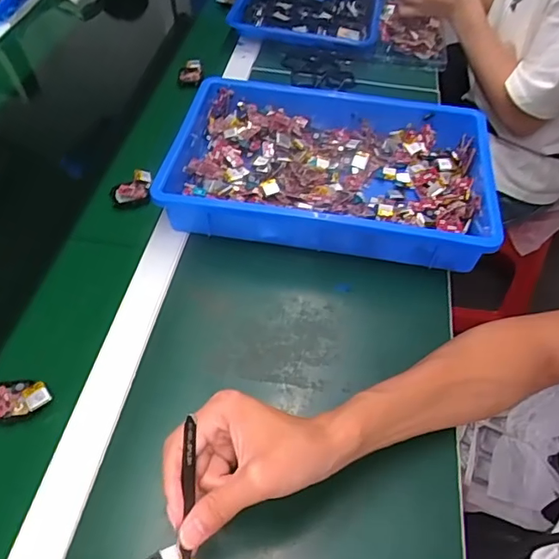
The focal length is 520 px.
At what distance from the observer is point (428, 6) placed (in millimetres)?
873

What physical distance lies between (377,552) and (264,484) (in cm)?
12.6

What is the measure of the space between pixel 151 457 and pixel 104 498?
47 mm

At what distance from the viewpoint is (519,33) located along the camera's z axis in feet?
2.677

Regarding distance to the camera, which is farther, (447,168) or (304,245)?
(447,168)

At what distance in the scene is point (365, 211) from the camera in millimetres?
610

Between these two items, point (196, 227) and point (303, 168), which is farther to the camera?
point (303, 168)

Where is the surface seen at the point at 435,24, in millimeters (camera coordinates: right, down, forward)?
(278, -455, 925)

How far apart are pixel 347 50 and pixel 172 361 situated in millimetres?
619

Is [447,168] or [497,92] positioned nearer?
[447,168]

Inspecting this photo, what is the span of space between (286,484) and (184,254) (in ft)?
0.974

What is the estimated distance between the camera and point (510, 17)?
32.74 inches

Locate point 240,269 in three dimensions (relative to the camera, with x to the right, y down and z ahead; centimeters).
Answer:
(-4.3, -1.1, 57.2)

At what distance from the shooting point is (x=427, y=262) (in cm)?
56.5

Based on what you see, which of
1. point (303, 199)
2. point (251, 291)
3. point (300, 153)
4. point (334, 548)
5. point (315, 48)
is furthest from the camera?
point (315, 48)

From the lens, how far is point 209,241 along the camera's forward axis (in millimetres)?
591

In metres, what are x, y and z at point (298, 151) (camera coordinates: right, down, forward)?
(0.025, -0.167, 0.678)

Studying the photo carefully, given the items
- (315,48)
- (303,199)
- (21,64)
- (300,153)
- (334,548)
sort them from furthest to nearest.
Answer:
(21,64)
(315,48)
(300,153)
(303,199)
(334,548)

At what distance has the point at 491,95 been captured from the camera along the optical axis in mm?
868

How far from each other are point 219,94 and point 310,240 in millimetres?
267

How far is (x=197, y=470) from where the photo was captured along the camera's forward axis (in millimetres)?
366

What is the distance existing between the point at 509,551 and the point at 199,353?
1.156ft

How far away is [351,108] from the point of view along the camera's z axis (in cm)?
68.2
